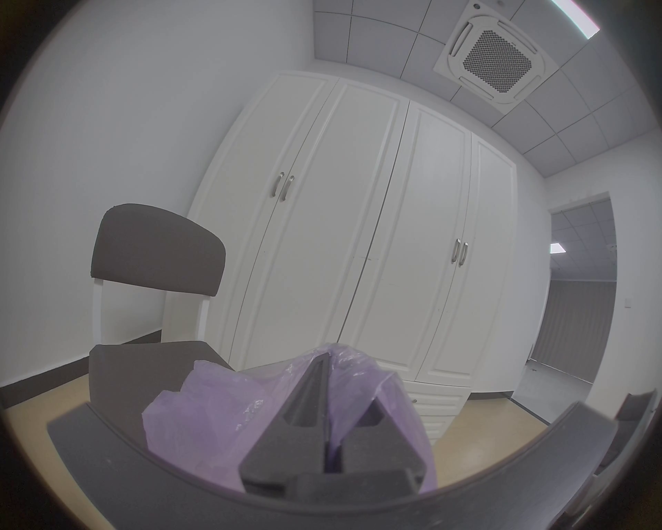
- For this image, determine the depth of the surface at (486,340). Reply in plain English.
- That's 68.0cm.
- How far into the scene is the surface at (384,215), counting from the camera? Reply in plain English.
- 67.4cm.
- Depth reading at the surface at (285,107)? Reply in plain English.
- I'd estimate 67.5cm.
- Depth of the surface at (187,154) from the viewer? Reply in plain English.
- 56.9cm.
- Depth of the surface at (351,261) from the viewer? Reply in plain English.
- Roughly 66.8cm from the viewpoint.
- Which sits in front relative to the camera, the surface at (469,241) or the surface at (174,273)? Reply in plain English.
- The surface at (174,273), by the look of it.
